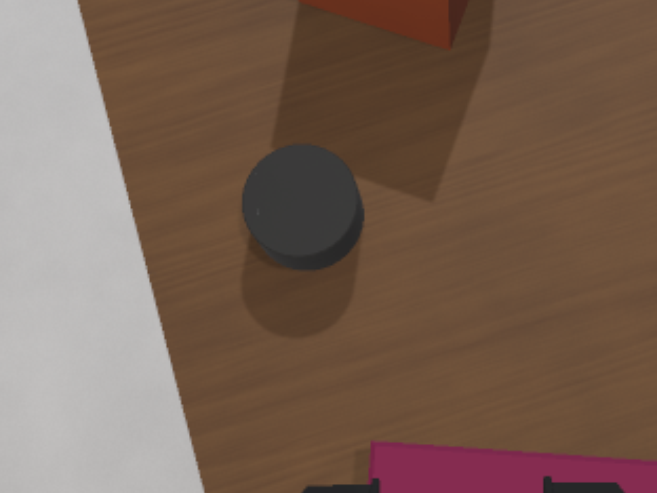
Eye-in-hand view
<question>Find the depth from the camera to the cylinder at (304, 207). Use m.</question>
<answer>0.369</answer>
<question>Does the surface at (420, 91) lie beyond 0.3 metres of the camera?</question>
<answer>yes</answer>
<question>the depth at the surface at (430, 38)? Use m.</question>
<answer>0.394</answer>
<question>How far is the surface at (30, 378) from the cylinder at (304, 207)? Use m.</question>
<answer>0.102</answer>
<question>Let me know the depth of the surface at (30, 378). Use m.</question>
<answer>0.391</answer>
